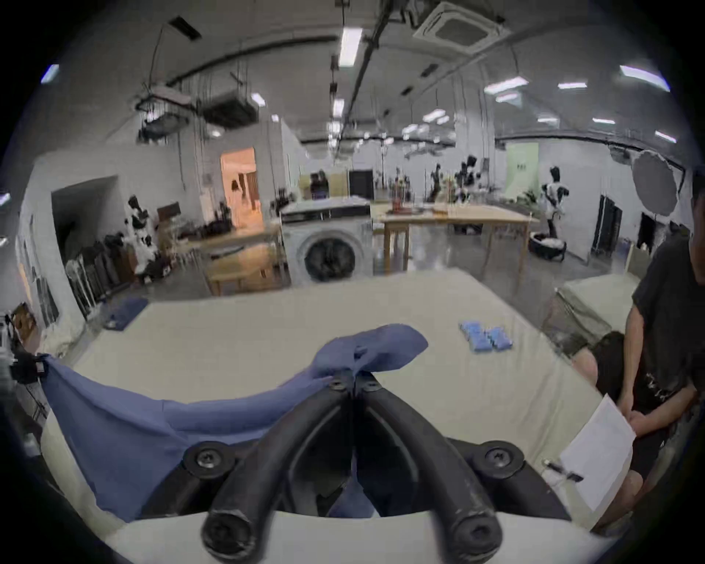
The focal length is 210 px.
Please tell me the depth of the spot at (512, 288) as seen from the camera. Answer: Approximately 184.8 cm.
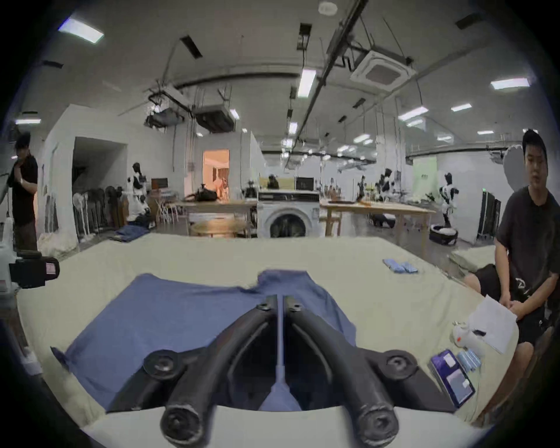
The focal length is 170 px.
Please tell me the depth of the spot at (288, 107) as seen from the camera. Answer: Approximately 720.7 cm.
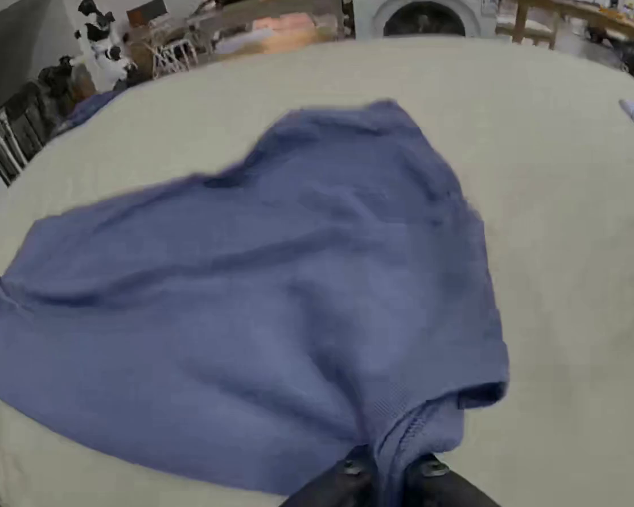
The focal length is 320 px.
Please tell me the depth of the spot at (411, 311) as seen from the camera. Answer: Approximately 16.8 cm.
